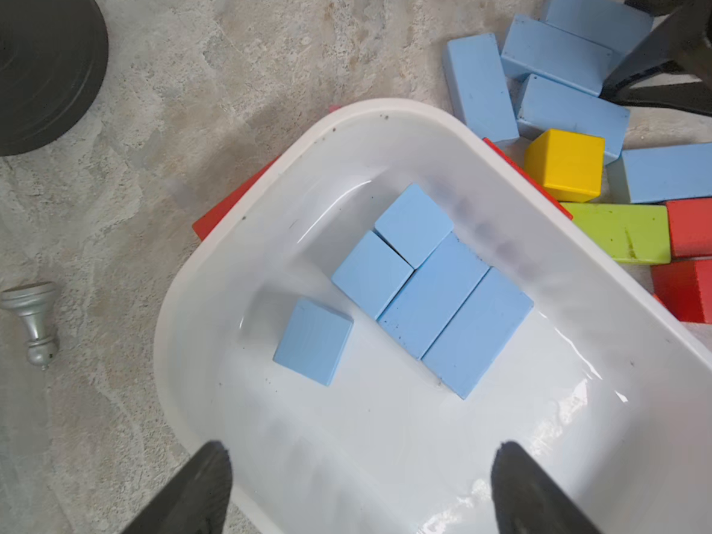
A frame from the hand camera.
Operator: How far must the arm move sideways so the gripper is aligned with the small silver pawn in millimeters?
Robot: left: 164
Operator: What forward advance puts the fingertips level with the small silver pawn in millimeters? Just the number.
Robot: 98
